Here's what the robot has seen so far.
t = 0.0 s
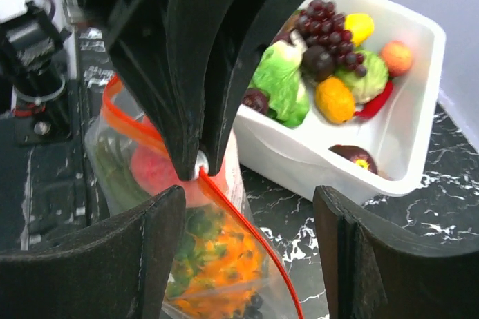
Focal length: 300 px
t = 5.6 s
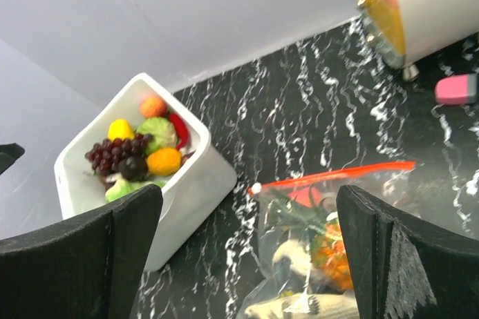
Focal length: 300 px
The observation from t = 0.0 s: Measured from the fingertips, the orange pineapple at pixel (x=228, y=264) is 11 cm away.
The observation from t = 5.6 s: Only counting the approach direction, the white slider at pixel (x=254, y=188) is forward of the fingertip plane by 19 cm.
